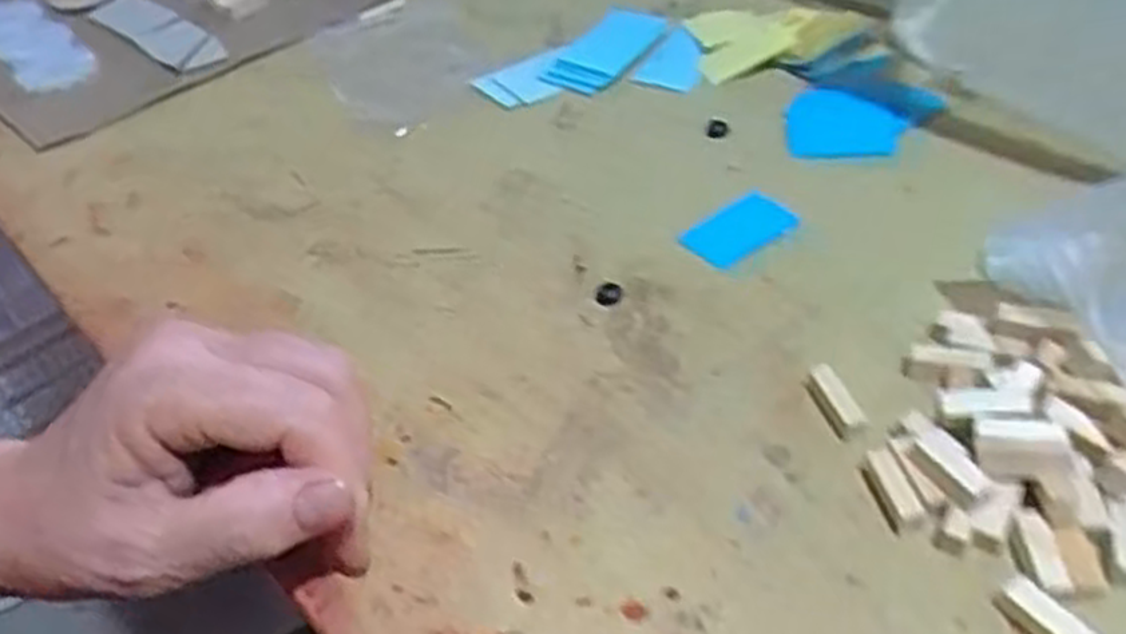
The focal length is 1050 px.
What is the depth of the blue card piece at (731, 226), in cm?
40.5
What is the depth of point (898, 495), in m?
0.302
